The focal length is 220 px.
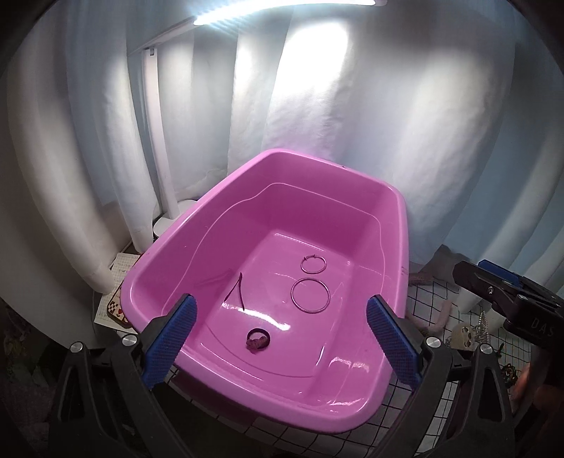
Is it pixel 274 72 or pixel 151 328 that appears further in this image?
pixel 274 72

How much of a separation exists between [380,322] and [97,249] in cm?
48.6

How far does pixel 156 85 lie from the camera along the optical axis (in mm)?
256

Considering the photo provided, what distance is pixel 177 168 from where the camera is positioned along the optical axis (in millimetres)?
408

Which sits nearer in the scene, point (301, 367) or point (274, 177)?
point (301, 367)

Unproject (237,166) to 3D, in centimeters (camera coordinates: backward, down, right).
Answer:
(-45.0, -15.2, -9.9)

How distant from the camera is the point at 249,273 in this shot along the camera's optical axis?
15.81 inches

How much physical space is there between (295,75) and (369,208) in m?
0.257

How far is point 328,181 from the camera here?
0.369 m

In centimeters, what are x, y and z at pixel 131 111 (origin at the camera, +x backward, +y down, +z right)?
(-24.9, -20.6, -25.0)

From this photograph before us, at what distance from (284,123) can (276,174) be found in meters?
0.097

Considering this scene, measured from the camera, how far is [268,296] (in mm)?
374

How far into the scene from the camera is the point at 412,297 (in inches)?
15.46

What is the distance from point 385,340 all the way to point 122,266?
48.9 cm

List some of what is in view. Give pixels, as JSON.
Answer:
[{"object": "pink tub", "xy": [317, 401]}]

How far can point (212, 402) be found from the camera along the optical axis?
0.239 meters

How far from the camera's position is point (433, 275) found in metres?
0.434

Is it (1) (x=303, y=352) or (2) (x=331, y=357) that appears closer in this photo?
(2) (x=331, y=357)
